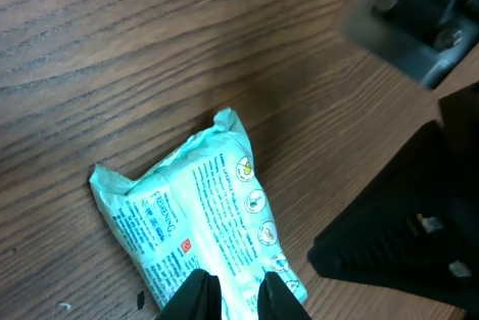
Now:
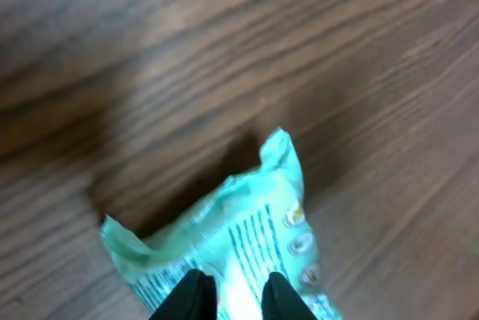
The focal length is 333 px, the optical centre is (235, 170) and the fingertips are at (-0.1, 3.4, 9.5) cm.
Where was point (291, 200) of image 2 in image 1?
[241, 156]
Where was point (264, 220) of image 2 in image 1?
[220, 168]
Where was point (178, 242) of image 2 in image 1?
[153, 177]
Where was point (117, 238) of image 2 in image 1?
[104, 180]
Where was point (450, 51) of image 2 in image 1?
[356, 76]
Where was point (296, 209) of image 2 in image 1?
[246, 163]
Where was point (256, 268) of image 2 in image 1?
[219, 219]
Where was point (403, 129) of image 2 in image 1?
[332, 132]
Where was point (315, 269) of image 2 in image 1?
[270, 227]
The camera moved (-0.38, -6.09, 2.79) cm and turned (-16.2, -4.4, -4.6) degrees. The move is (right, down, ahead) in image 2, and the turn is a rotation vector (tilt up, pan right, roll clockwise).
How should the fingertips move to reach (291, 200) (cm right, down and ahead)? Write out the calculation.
In image 1: (241, 156)
Lens distortion: small
With the camera's turn undone = (241, 156) rotated by (16.2, 4.4, 4.6) degrees = (273, 59)
Shift in y = 59 - 200 = -141 px
Pixels from centre = 59 - 170 = -111 px
Depth = (focal length · move down - pixels from centre · move ahead) / shift = (333 · (-6.09) - (-111) · 2.79) / (-141) = (-2027.97 - (-309.69)) / (-141) = -1718.28 / (-141) = 12.2 cm
Right of the camera = (x - centre x) · depth / focal length = (291 - 235) · 12.2 / 333 = 2.1 cm
Down from the camera = (y - centre y) · depth / focal length = (200 - 170) · 12.2 / 333 = 1.1 cm
Offset = (right, down, depth) - fingertips = (2.1, 1.1, 12.2) - (-0.1, 3.4, 9.5) = (2.2, -2.3, 2.7) cm
Between the fingers? no
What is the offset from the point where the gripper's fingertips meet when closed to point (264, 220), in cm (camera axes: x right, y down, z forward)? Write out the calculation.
In image 1: (220, 168)
Lens distortion: small
With the camera's turn undone = (220, 168) rotated by (16.2, 4.4, 4.6) degrees = (250, 71)
Shift in y = 71 - 220 = -149 px
Pixels from centre = 71 - 170 = -99 px
Depth = (focal length · move down - pixels from centre · move ahead) / shift = (333 · (-6.09) - (-99) · 2.79) / (-149) = (-2027.97 - (-276.21)) / (-149) = -1751.76 / (-149) = 11.8 cm
Right of the camera = (x - centre x) · depth / focal length = (264 - 235) · 11.8 / 333 = 1.0 cm
Down from the camera = (y - centre y) · depth / focal length = (220 - 170) · 11.8 / 333 = 1.8 cm
Offset = (right, down, depth) - fingertips = (1.0, 1.8, 11.8) - (-0.1, 3.4, 9.5) = (1.1, -1.6, 2.3) cm
Between the fingers? no
